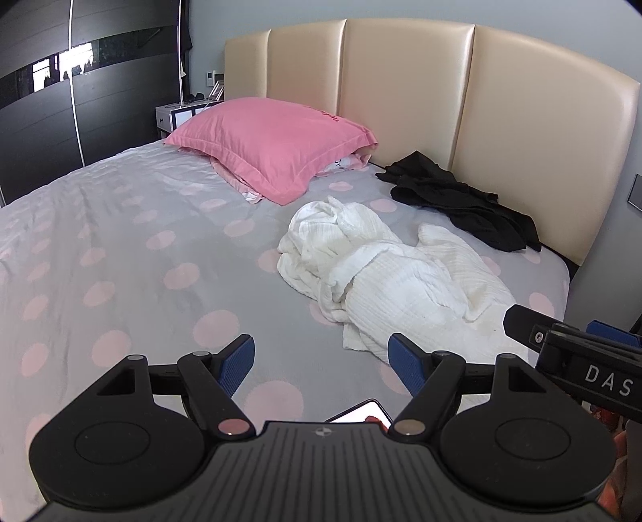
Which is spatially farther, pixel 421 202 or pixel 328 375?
pixel 421 202

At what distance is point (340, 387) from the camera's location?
13.99 inches

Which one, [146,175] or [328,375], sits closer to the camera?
[328,375]

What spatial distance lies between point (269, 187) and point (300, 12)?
0.988 m

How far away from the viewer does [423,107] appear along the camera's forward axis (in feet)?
2.520

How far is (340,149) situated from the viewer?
2.944ft

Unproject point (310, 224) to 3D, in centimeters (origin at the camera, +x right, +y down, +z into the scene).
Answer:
(-2.4, -8.3, 57.9)

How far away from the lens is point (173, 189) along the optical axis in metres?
0.811

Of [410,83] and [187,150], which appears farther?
[187,150]

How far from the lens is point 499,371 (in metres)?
0.079

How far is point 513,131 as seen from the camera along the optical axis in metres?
0.607

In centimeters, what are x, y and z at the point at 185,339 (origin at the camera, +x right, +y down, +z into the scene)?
(-20.0, 10.5, 39.4)

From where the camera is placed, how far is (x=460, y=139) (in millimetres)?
734

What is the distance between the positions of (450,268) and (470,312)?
0.104 metres

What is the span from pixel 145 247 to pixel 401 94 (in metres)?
0.834

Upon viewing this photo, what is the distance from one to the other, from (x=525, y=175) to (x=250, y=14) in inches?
63.81

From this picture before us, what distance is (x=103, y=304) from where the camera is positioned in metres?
0.428

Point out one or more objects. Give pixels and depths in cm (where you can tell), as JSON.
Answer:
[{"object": "beige padded headboard", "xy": [401, 88], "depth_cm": 79.1}, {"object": "phone", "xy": [361, 414], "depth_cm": 31.7}, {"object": "crumpled white garment", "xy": [385, 273], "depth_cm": 41.4}, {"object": "nightstand", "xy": [181, 117]}, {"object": "black garment", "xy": [462, 201], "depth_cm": 69.3}, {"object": "bed", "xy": [120, 249], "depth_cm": 55.8}]
